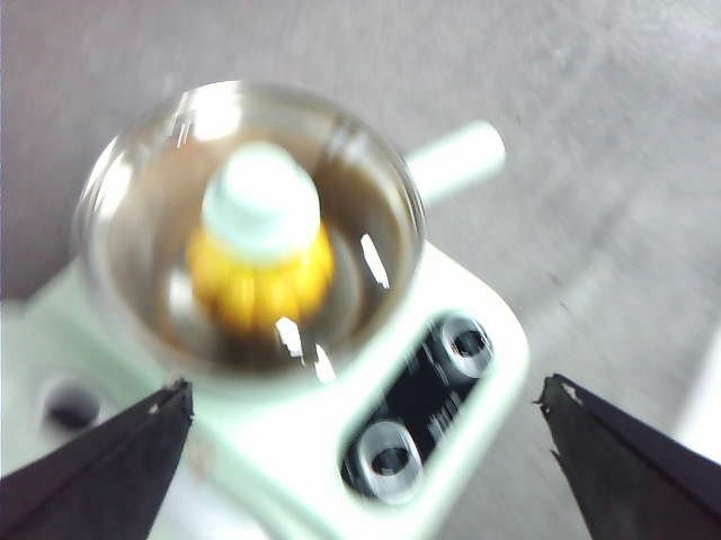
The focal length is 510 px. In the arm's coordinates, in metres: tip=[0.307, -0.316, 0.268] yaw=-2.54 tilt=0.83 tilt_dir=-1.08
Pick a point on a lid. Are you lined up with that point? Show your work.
Lid: at (254, 215)
Spot straight below the gripper: (334, 470)
Gap right in the image ≈ -0.041 m
Gap up in the image ≈ 0.087 m
Image right, in the arm's axes = (cos(yaw), sin(yaw)) = (cos(-2.54), sin(-2.54)) = (-0.824, -0.566)
Image up, in the arm's axes = (-sin(yaw), cos(yaw)) = (0.566, -0.824)
Move = gap right × image right + gap up × image up = -0.041 × (-0.824, -0.566) + 0.087 × (0.566, -0.824) = (0.083, -0.048) m
Goal = tip + move = (0.307, -0.316) + (0.083, -0.048) = (0.390, -0.364) m
Length of the move = √(0.083² + (-0.048)²) = 0.096 m
Lined up (within 0.02 m)? 0.096 ≥ 0.02, so no
